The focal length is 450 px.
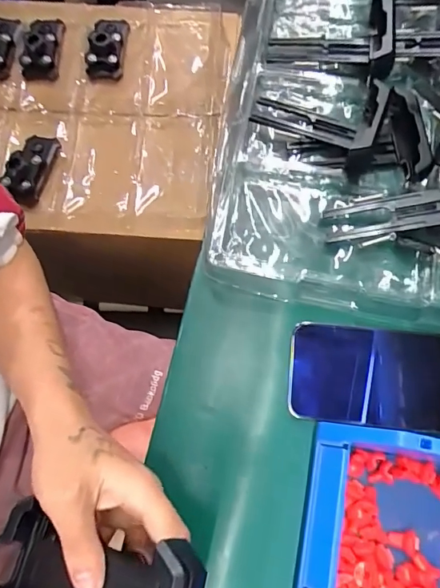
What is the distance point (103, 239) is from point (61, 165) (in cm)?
12.2

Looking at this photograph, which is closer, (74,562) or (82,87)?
(74,562)

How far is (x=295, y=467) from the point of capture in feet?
1.151

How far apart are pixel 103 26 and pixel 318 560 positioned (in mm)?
742

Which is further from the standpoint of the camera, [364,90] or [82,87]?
[82,87]

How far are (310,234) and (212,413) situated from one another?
7.05 inches

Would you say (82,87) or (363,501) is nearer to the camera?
(363,501)

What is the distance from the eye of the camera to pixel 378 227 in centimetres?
38.6

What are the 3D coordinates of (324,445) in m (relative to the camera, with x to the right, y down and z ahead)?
(0.073, 0.105, 0.315)

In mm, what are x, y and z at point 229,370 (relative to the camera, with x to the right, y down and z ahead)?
(8, 63, 371)

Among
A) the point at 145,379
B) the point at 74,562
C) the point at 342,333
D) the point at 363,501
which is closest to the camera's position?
the point at 74,562

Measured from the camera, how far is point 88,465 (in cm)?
27.5

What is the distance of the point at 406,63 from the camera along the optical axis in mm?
442

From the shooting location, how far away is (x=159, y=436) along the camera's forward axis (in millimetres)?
364

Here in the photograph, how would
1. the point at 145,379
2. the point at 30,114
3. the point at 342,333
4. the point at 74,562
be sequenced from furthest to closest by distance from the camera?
the point at 30,114 → the point at 145,379 → the point at 342,333 → the point at 74,562

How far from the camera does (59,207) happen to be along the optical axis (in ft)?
2.004

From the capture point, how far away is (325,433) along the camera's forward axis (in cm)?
31.6

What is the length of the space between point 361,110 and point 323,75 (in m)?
0.049

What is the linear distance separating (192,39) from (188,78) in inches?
3.04

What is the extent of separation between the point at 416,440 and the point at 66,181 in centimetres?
54.0

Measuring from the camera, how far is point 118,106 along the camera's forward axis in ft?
2.198

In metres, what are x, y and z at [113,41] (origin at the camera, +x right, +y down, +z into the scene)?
(-0.160, -0.378, 0.676)

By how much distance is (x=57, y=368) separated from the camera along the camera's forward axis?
0.338 meters
